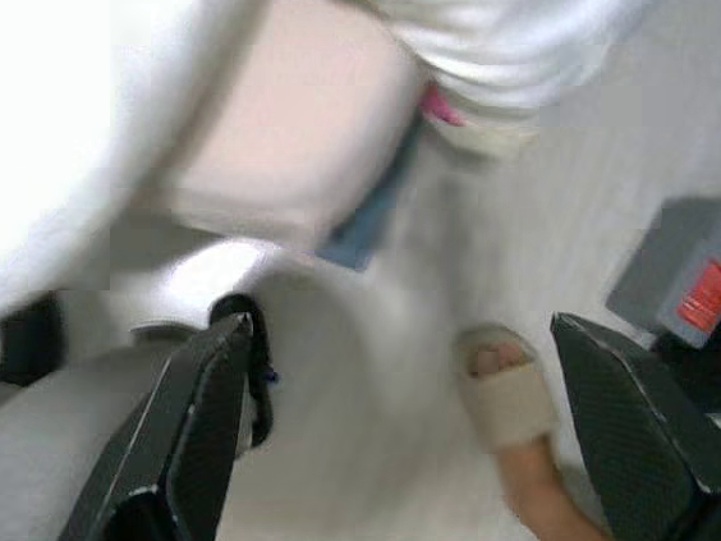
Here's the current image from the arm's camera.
lens-to-red label at pixel (711, 294) distance (millimetres):
639
pixel (605, 417) vs pixel (537, 215) nearer camera:
pixel (605, 417)
the beige slipper at pixel (508, 390) depth value (millimetres):
717
direct distance the beige slipper at pixel (508, 390)–pixel (624, 189) (millimetres):
339
pixel (624, 189) depth (millimetres):
764
pixel (559, 146) camera range (millimetres):
736
depth to pixel (318, 271) (millimetres):
697
